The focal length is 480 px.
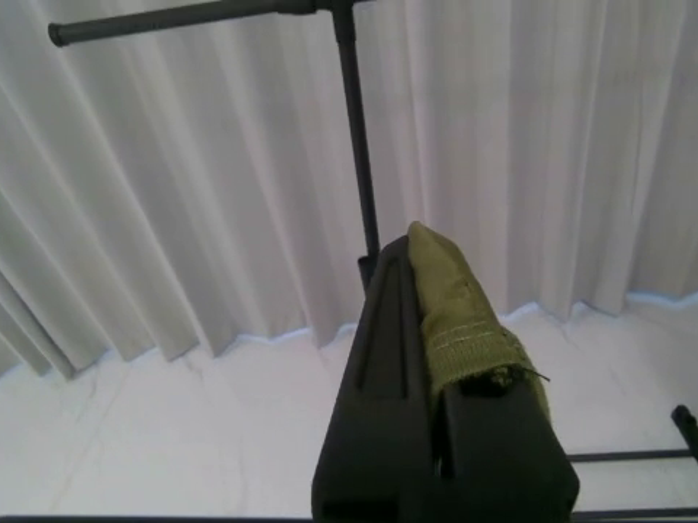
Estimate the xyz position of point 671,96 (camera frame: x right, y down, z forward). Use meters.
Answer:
(0.799, -0.410, 1.120)

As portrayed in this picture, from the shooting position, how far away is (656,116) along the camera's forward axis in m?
1.138

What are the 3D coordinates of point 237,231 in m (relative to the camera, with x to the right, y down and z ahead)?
(-0.328, -0.088, 1.428)

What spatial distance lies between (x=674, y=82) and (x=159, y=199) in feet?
4.546

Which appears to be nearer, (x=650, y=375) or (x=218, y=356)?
(x=650, y=375)

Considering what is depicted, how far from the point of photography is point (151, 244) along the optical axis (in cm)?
147.3

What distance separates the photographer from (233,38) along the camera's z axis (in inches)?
42.78

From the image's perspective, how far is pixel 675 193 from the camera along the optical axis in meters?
1.294

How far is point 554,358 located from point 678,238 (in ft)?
1.712

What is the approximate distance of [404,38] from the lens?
109.2 centimetres

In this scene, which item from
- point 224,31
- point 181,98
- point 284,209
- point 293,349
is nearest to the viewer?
point 224,31

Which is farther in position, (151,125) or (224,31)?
(151,125)

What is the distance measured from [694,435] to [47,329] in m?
1.936

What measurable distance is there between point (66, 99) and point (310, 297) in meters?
0.847

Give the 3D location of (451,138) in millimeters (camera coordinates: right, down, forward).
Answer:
(274, -326, 1243)

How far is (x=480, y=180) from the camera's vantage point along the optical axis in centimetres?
131.2

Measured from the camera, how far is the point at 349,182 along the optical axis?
1.317m

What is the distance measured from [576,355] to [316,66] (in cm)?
112.6

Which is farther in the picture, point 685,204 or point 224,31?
point 685,204

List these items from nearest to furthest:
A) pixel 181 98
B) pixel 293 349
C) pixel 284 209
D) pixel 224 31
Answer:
pixel 224 31 → pixel 181 98 → pixel 284 209 → pixel 293 349

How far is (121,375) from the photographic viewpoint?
1669 millimetres

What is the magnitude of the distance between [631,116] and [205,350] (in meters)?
1.502

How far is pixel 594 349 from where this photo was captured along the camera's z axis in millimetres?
1420
